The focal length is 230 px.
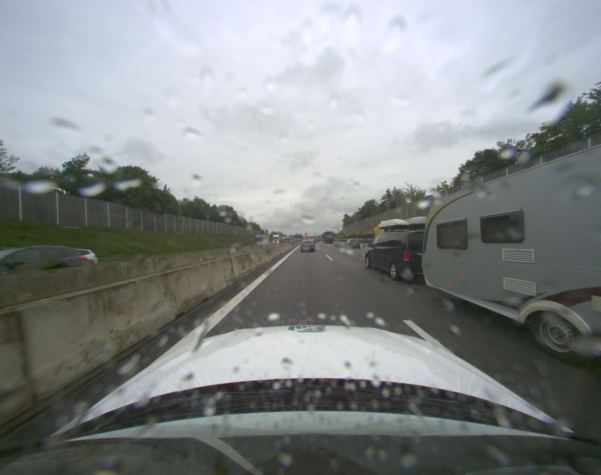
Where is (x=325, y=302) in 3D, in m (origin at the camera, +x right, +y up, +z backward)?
(0.62, -1.55, -5.62)

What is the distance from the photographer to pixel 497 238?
3673 millimetres

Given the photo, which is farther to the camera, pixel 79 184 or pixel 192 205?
pixel 192 205

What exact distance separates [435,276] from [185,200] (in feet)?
260

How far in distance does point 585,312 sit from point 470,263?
1.74 metres

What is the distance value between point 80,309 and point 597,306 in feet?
18.8

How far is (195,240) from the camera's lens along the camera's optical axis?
62.6 meters

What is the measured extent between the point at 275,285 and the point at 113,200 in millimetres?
48520

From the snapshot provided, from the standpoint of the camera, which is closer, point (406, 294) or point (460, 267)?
point (460, 267)

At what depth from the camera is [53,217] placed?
31721mm

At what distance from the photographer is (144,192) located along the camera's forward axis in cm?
4787

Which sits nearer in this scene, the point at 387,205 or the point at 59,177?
the point at 59,177

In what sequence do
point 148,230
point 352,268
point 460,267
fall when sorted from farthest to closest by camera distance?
point 148,230
point 352,268
point 460,267

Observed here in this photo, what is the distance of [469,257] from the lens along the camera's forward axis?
13.9ft

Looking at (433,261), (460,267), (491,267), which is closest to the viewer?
(491,267)

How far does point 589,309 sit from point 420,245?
4.09m

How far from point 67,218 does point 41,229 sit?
5441mm

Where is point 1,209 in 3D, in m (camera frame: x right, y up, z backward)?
(-33.44, 3.04, -26.38)

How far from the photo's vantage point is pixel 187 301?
495 centimetres

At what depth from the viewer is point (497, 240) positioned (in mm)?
3672

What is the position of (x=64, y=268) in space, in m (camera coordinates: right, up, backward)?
(-6.63, -0.86, -6.58)

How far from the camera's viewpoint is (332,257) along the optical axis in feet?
62.9

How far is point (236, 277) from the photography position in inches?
327
